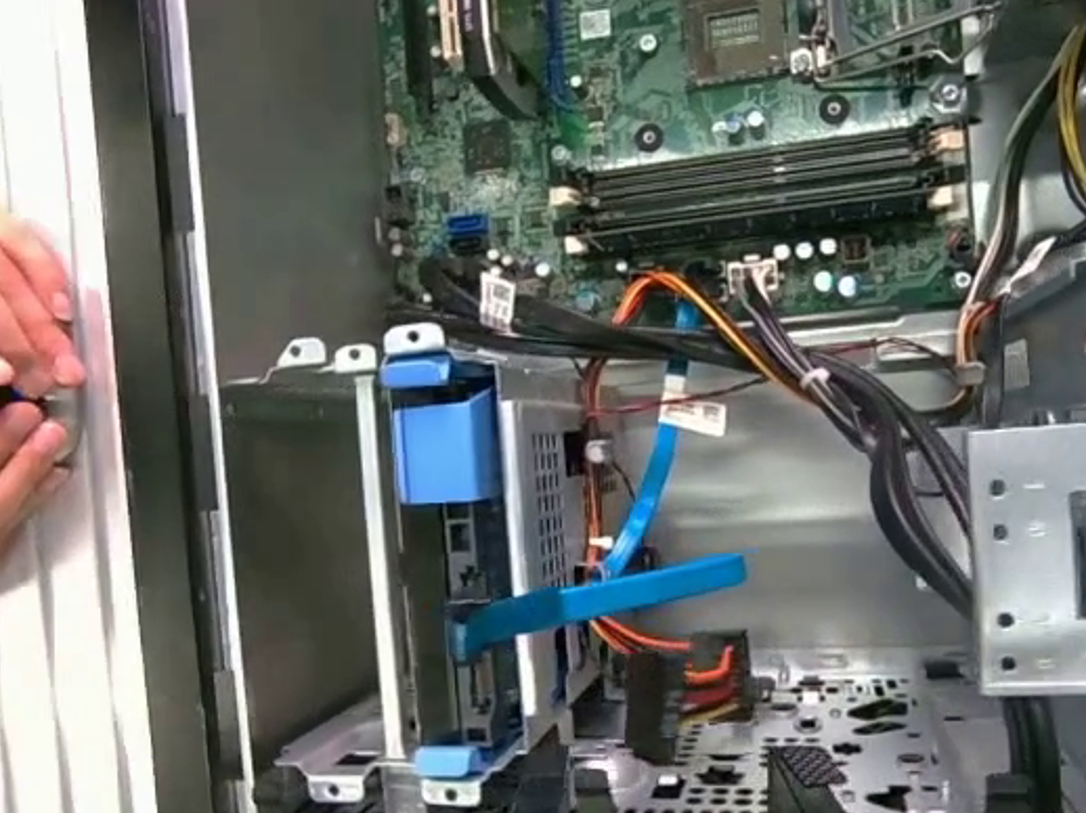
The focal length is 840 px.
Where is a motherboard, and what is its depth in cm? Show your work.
Pixel: (609, 116)
Opposite edges: (386, 134), (965, 134)
Span in pixels = 965 - 386 = 579 px
Actual span ≈ 24.3 cm
Depth = focal length · actual span / span in pixels = 840 · 24.3 / 579 = 35.3 cm
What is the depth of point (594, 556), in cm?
29.7
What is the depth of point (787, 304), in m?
0.34
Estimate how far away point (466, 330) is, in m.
0.31
